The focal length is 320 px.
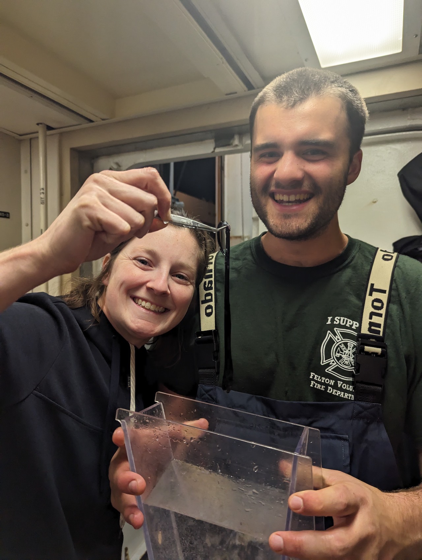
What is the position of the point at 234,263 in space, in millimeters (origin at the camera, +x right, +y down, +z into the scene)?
(63, -45, 843)

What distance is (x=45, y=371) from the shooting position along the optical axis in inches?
23.6

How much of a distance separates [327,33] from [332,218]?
1.26 ft

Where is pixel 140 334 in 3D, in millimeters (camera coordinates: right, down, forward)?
(-153, 120, 691)

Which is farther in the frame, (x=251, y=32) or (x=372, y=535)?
(x=251, y=32)

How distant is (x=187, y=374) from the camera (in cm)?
80

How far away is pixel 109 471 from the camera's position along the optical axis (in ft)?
2.11

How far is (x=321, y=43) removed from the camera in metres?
0.68

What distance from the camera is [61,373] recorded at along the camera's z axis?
627 mm

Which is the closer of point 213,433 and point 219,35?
point 213,433

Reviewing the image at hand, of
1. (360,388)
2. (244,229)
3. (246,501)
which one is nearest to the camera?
(246,501)

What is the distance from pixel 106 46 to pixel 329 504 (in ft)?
3.18

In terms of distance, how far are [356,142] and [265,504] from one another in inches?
28.5

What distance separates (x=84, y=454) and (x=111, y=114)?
0.84 metres

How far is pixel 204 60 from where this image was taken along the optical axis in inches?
28.1

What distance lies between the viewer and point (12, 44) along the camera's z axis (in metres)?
0.67

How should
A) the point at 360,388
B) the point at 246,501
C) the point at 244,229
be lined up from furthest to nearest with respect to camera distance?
the point at 244,229
the point at 360,388
the point at 246,501

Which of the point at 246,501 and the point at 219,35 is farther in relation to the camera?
the point at 219,35

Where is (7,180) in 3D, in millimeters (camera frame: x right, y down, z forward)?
(-586, -287, 906)

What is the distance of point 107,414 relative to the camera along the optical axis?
67 centimetres

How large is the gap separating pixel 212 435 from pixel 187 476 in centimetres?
9

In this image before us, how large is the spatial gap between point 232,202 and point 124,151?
38 cm

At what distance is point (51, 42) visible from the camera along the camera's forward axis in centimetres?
70
